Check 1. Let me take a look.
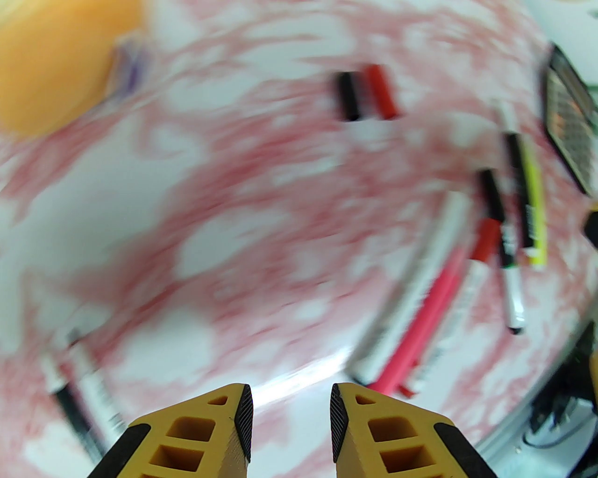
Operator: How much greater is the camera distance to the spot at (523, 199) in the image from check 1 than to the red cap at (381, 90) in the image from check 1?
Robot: around 37 mm
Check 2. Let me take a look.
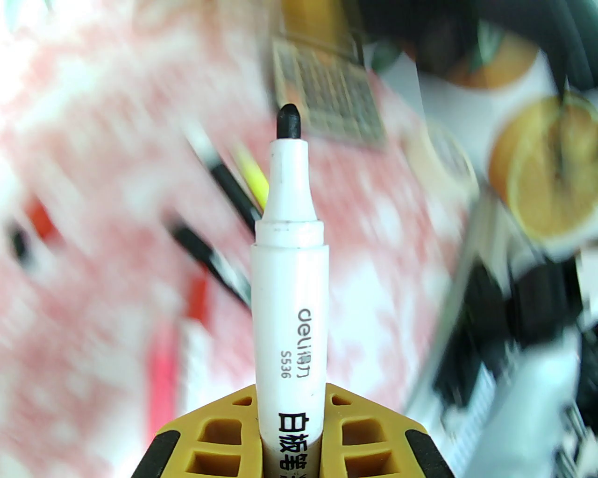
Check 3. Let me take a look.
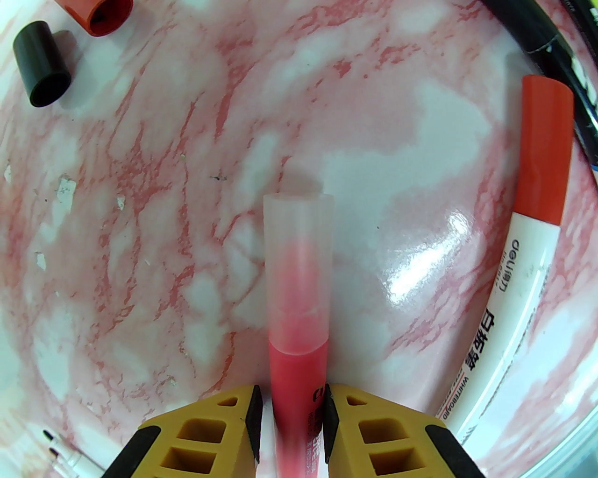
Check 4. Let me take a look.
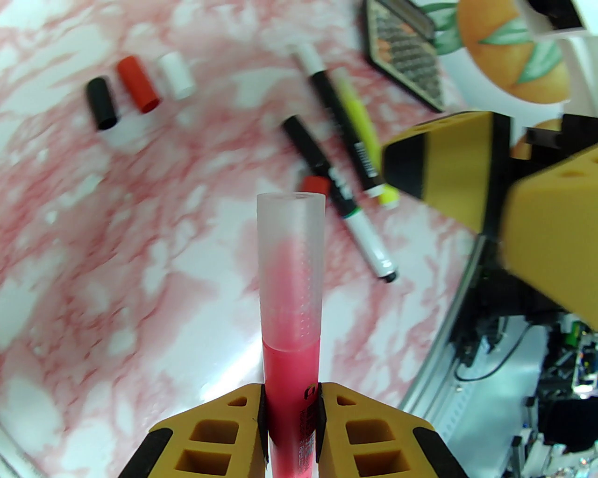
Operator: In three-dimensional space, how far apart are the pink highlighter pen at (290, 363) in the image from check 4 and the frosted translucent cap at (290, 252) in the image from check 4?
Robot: around 28 mm
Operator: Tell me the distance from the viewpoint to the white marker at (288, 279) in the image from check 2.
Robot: around 53 mm
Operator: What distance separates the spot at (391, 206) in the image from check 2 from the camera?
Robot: around 329 mm
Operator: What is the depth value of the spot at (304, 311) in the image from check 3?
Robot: around 70 mm
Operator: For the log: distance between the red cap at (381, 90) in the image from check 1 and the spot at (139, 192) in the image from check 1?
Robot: around 159 mm
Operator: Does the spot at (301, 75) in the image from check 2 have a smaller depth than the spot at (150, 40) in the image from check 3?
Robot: no
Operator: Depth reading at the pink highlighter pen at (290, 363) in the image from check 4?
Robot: around 72 mm
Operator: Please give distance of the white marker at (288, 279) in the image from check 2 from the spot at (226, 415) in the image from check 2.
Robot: around 45 mm
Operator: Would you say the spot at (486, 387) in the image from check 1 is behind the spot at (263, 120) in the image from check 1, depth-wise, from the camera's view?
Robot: yes
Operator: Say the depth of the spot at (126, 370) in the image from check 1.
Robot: around 149 mm
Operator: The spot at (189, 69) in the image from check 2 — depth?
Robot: around 288 mm
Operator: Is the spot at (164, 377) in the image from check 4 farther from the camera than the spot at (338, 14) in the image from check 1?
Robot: no
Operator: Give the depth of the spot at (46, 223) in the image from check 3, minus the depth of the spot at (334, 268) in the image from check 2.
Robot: -186 mm
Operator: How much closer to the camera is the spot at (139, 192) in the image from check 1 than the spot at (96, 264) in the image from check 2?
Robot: 28 mm
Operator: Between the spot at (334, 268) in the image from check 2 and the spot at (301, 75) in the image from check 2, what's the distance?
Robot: around 220 mm
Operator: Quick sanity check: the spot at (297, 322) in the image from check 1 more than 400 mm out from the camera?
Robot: no
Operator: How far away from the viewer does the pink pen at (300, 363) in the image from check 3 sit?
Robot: around 73 mm
